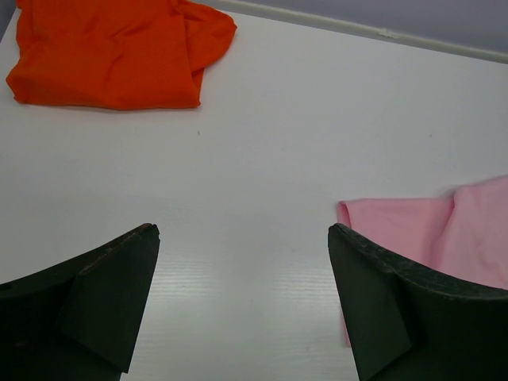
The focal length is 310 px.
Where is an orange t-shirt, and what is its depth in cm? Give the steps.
Pixel: (125, 55)
Edges: (20, 54), (223, 54)
Size in the image = 223 − 20 = 203 px
Real size ≈ 26.8 cm
Distance = focal length × real size / size in the image = 310 × 26.8 / 203 = 40.9 cm
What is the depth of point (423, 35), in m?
0.59
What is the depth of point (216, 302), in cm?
34.6
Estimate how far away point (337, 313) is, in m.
0.36
